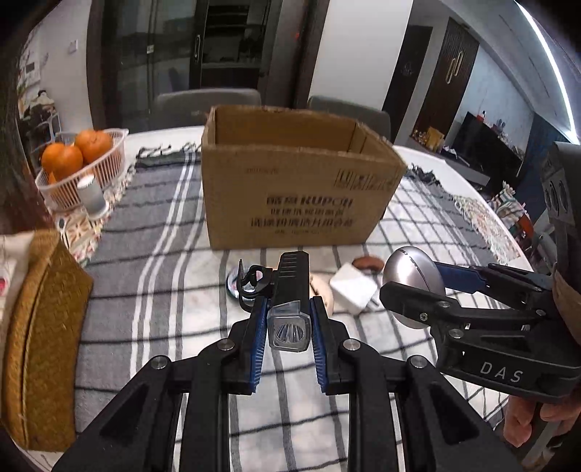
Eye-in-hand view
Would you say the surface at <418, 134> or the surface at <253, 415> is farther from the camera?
The surface at <418, 134>.
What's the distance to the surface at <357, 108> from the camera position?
0.701 m.
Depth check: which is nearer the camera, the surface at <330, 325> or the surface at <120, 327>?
The surface at <330, 325>.
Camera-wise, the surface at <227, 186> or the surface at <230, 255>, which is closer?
The surface at <227, 186>.
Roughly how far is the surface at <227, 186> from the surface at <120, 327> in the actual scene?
0.206 m.
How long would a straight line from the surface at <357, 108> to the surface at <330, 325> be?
0.862 m.
